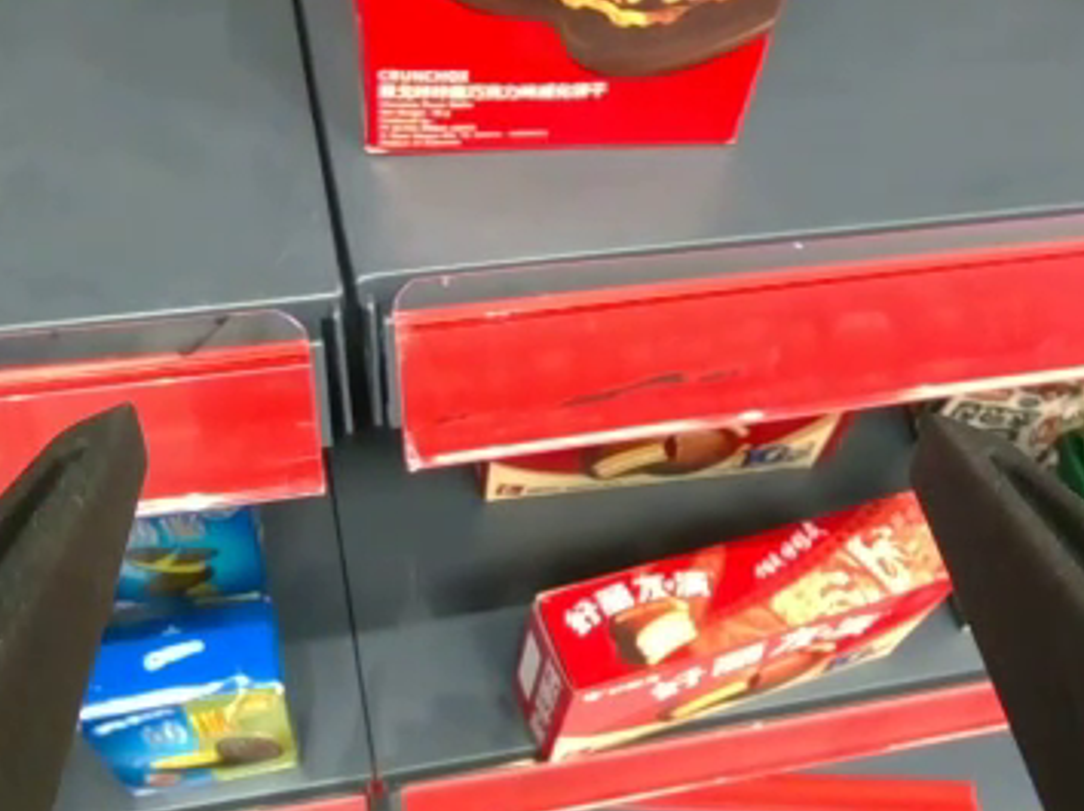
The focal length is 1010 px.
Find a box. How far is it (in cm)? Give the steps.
Location: (552, 32)
Endpoints: (359, 38), (767, 38)
Span in pixels = 767 - 359 = 408 px
Real span ≈ 9.8 cm
Depth = focal length · real span / span in pixels = 1010 · 9.8 / 408 = 24.3 cm
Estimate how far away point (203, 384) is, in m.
0.228
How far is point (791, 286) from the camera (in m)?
0.249
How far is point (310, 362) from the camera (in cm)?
23.1
